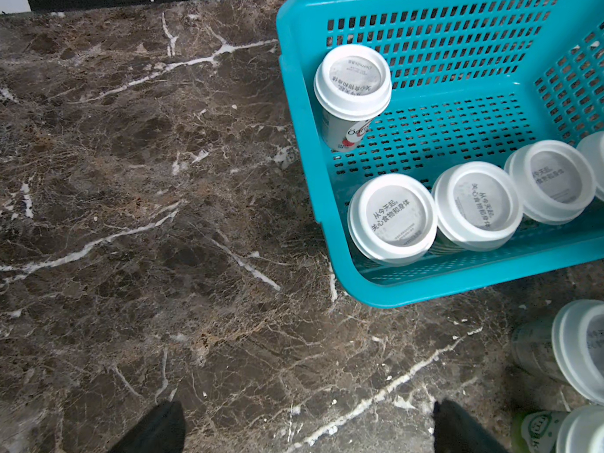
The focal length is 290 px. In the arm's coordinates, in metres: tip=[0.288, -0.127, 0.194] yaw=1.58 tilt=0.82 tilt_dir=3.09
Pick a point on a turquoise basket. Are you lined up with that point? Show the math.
Turquoise basket: at (462, 284)
Where the gripper would land if lowered vertically: (295, 380)
Error right in the picture ≈ 0.107 m
Error up in the picture ≈ 0.059 m
Picture right, in the arm's axes = (cos(yaw), sin(yaw)) = (cos(1.58), sin(1.58)) = (-0.009, 1.000)
Picture up, in the arm's axes = (-sin(yaw), cos(yaw)) = (-1.000, -0.009)
Move = error right × picture right + error up × picture up = 0.107 × (-0.009, 1.000) + 0.059 × (-1.000, -0.009) = (-0.060, 0.106) m
New position = tip + move = (0.288, -0.127) + (-0.060, 0.106) = (0.228, -0.021) m
Length of the move = √((-0.060)² + 0.106²) = 0.122 m
Lined up (within 0.02 m)? 0.122 ≥ 0.02, so no
